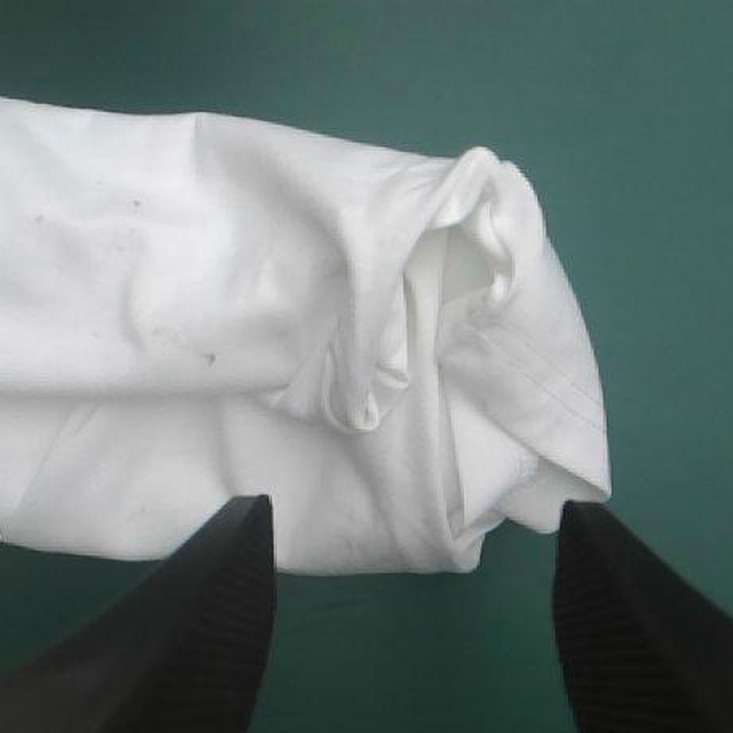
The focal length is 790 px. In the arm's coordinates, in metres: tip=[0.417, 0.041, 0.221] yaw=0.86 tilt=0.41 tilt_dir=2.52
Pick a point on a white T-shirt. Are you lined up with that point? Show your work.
White T-shirt: pixel (424, 396)
Going straight down, the gripper lands at: (423, 462)
Gap right in the picture ≈ 0.001 m
Gap up in the picture ≈ 0.023 m
Picture right, in the arm's axes = (cos(yaw), sin(yaw)) = (cos(0.86), sin(0.86)) = (0.652, 0.758)
Picture up, in the arm's axes = (-sin(yaw), cos(yaw)) = (-0.758, 0.652)
Move = gap right × picture right + gap up × picture up = 0.001 × (0.652, 0.758) + 0.023 × (-0.758, 0.652) = (-0.017, 0.016) m
New position = tip + move = (0.417, 0.041) + (-0.017, 0.016) = (0.400, 0.057) m
Distance to move = √((-0.017)² + 0.016²) = 0.023 m
Lined up (within 0.02 m)? 0.023 ≥ 0.02, so no
